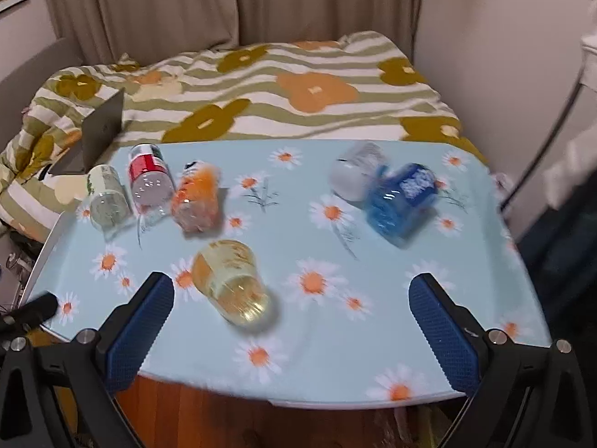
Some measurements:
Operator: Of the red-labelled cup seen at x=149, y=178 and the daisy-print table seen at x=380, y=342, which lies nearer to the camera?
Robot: The daisy-print table.
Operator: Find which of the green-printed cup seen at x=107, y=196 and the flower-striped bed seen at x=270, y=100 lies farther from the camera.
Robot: The flower-striped bed.
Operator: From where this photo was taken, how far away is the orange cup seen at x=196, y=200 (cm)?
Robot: ~32.8 cm.
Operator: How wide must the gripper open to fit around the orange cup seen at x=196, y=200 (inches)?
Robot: ~2.3 in.
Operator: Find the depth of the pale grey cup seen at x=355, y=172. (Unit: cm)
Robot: ~34.1 cm.
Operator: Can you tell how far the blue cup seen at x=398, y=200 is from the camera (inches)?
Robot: ~11.9 in.
